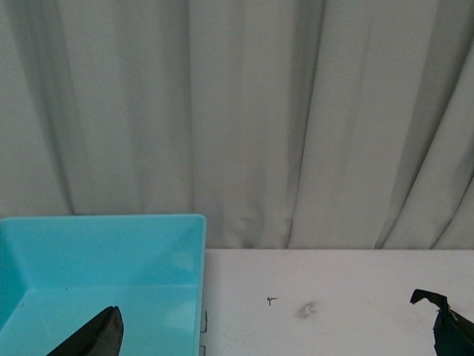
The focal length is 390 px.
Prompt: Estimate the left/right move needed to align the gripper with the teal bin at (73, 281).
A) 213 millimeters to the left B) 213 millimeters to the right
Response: A

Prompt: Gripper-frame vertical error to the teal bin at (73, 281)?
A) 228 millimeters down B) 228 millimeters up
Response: A

